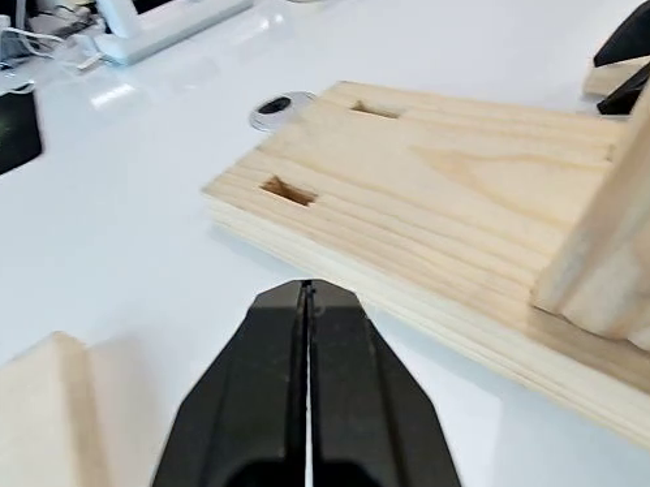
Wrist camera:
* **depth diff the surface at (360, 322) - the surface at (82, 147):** -28.9 centimetres.
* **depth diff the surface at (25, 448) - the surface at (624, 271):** 3.1 centimetres.
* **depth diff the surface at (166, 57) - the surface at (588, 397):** 38.8 centimetres.
